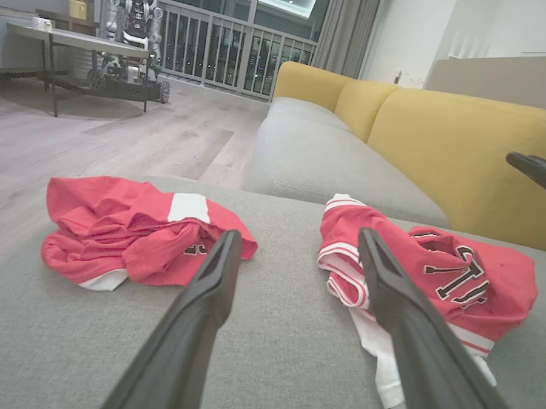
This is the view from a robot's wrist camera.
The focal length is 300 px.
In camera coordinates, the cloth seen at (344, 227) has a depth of 0.3 m.
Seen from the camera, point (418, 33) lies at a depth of 2.1 m.
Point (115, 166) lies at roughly 1.4 m from the camera.
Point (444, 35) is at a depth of 1.7 m.
